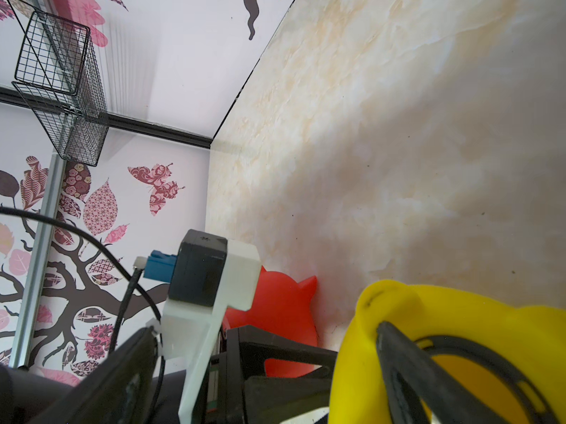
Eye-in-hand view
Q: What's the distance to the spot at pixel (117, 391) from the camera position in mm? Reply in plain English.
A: Its depth is about 70 mm.
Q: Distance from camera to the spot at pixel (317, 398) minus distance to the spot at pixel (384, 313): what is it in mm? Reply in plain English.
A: The spot at pixel (317, 398) is 39 mm farther back.
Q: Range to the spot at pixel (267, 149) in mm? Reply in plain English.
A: I'd say 438 mm.
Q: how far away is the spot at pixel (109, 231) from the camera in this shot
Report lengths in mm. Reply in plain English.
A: Somewhere near 709 mm.
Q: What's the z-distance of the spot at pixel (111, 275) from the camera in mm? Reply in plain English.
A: I'd estimate 697 mm.
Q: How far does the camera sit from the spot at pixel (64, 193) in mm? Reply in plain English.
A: Somewhere near 661 mm.
